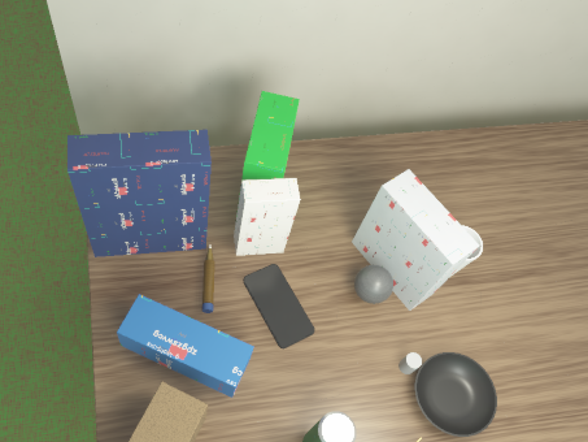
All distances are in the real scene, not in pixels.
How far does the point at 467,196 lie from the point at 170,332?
2.109 ft

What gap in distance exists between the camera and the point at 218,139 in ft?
4.312

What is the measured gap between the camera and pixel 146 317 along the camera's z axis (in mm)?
901

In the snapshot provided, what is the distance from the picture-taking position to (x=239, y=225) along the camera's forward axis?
979 millimetres

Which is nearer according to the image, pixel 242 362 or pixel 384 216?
pixel 242 362

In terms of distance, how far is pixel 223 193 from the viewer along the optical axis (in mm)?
1113

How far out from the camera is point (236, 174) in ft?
3.730

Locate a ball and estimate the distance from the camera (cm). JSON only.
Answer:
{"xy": [374, 284], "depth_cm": 99.9}

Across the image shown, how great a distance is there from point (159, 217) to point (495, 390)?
0.606 meters

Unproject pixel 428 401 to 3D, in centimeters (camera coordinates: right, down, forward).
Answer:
(22.0, 29.3, 97.7)

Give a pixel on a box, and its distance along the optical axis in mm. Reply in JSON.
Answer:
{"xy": [413, 238], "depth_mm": 939}

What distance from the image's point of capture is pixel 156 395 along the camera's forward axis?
0.821m

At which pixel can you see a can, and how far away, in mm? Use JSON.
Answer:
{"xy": [329, 437], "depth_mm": 796}

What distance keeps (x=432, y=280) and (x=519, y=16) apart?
561 mm

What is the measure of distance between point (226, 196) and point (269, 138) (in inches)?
8.03

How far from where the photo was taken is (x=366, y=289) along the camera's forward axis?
3.291 ft

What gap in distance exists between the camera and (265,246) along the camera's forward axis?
3.404ft

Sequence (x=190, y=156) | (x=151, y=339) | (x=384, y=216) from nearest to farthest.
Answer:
(x=190, y=156)
(x=151, y=339)
(x=384, y=216)

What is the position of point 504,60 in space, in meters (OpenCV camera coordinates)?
(0.430, -0.328, 1.275)

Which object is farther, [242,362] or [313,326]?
[313,326]
